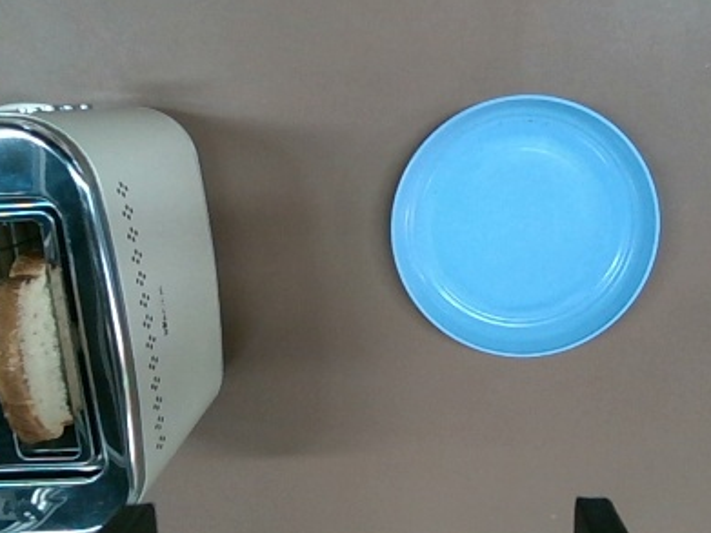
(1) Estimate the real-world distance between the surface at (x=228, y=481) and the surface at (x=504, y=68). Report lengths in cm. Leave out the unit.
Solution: 41.3
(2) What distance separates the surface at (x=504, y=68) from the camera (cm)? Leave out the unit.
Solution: 51.0
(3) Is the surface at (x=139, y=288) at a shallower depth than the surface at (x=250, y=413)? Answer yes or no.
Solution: yes
